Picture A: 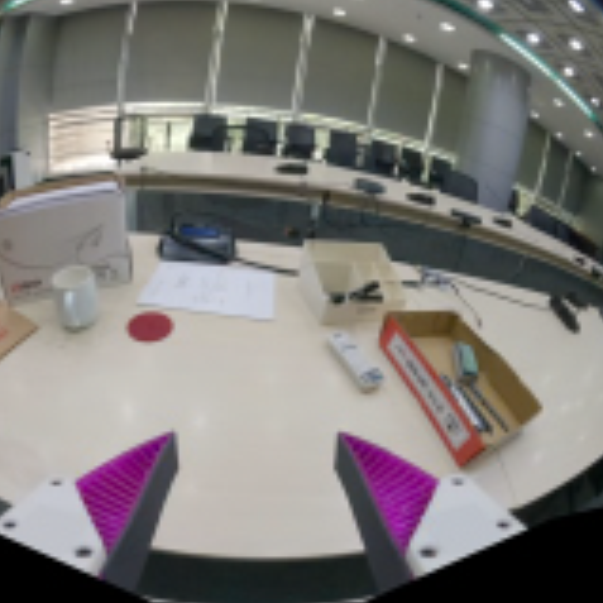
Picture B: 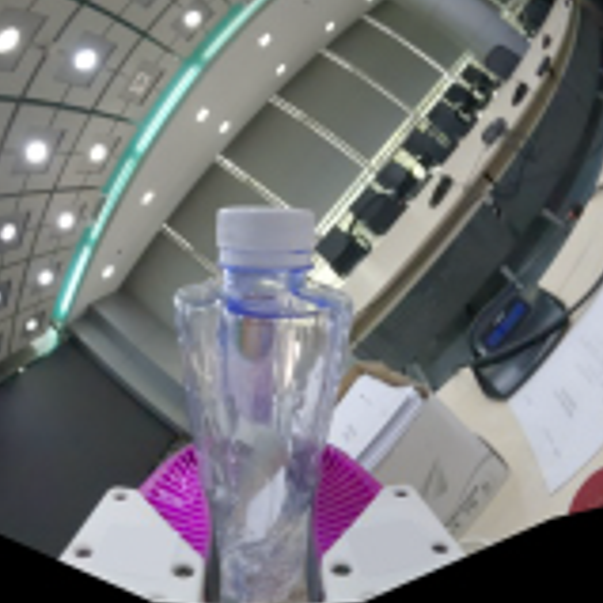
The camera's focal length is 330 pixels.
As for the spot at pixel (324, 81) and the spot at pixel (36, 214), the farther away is the spot at pixel (324, 81).
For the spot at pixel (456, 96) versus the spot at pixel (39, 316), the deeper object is the spot at pixel (456, 96).
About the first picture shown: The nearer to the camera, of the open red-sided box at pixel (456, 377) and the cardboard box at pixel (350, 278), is the open red-sided box.
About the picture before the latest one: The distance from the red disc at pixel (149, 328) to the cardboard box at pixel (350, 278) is 0.457 m.
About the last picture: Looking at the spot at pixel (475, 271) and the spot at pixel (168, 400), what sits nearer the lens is the spot at pixel (475, 271).
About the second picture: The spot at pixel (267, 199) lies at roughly 4.821 m from the camera.
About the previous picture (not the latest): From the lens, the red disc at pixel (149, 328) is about 0.582 m away.
